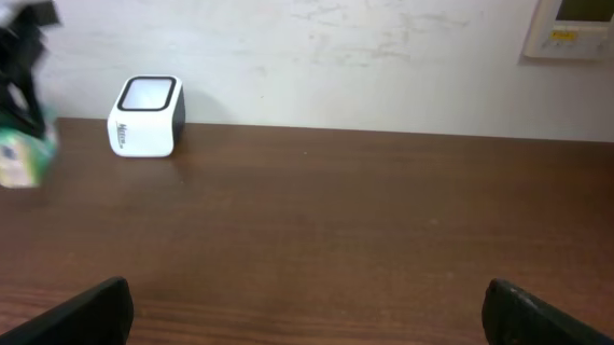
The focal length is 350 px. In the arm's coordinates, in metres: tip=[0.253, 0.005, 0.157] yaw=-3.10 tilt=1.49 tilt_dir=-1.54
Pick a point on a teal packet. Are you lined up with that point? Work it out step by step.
Teal packet: at (21, 154)
Where the gripper would land if lowered straight down: below the picture
Gap right in the picture ≈ -0.270 m
Gap up in the picture ≈ 0.229 m
Picture right, in the arm's axes = (cos(yaw), sin(yaw)) = (cos(-3.10), sin(-3.10)) = (-0.999, -0.042)
Picture up, in the arm's axes = (-sin(yaw), cos(yaw)) = (0.042, -0.999)
Move = gap right * picture right + gap up * picture up = -0.270 * (-0.999, -0.042) + 0.229 * (0.042, -0.999) = (0.279, -0.217) m
Target = tip + move = (0.253, 0.005) + (0.279, -0.217) = (0.532, -0.212) m
Length of the move = sqrt(0.279^2 + (-0.217)^2) = 0.353 m
Lined up (within 0.02 m)? 0.353 >= 0.02, so no
